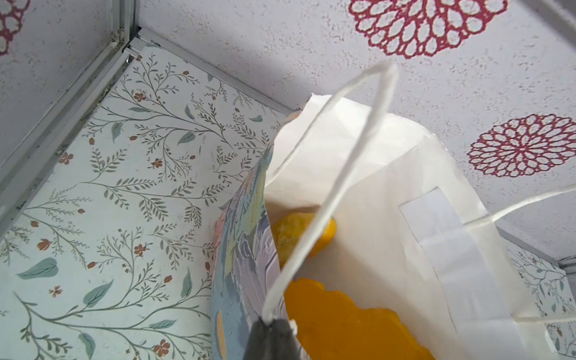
1. How much distance separates the camera from the surface at x=377, y=309?
1) 26.0 cm
2) 12.6 cm
3) 53.3 cm
4) 6.1 cm
1
2. How far does the camera sit from the surface at x=13, y=346?
1) 25.9 cm
2) 42.6 cm
1
3. Which is closer to where the photo was taken from, the surface at x=76, y=322 or the surface at x=242, y=158?
1) the surface at x=242, y=158
2) the surface at x=76, y=322
2
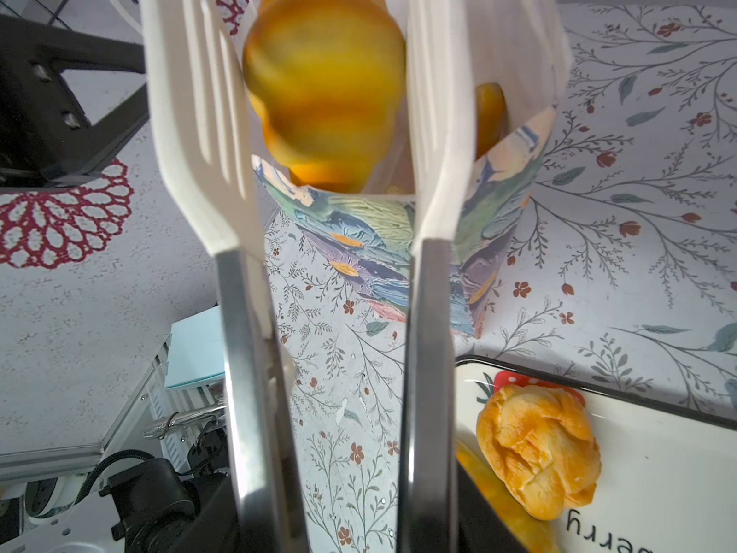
4. How much distance separates the camera from the surface at x=307, y=176?
1) 11.8 cm
2) 5.5 cm
1
5. How far does the camera sit from the surface at x=508, y=449?
1) 53.6 cm
2) 26.6 cm
2
6. Which is closer to where the photo was taken from, the surface at x=29, y=402 or the surface at x=53, y=156?
1) the surface at x=29, y=402
2) the surface at x=53, y=156
2
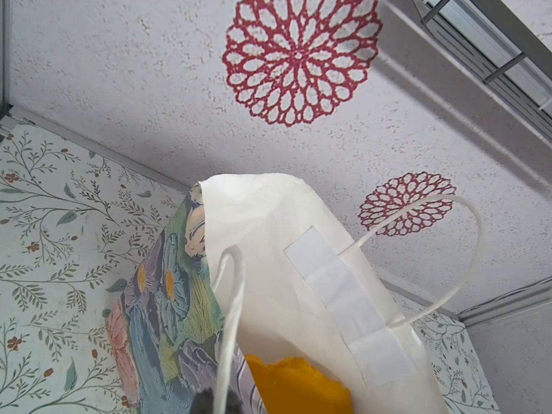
7. How much distance separates the camera from the surface at x=341, y=327?
1) 27.2 cm
2) 13.3 cm
1
8. How far does the camera sit from the surface at x=502, y=357?
1) 89.3 cm
2) 57.7 cm
3) 138.4 cm
1
9. Which is closer to where the photo was taken from, the surface at x=103, y=226 or the surface at x=178, y=405?
1) the surface at x=103, y=226
2) the surface at x=178, y=405
2
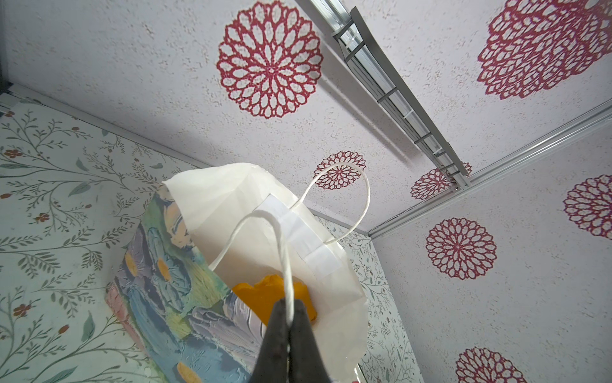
10. How much distance separates the camera from the surface at x=465, y=242?
1) 48.8 cm
2) 77.6 cm
2
11. How far does the camera sit from the surface at x=207, y=50?
1) 5.0 cm
2) 19.7 cm
3) 9.9 cm
4) 39.4 cm
4
12. Which is closer to where the photo was taken from, the surface at x=477, y=22 or the surface at x=382, y=60?
1) the surface at x=382, y=60
2) the surface at x=477, y=22
1
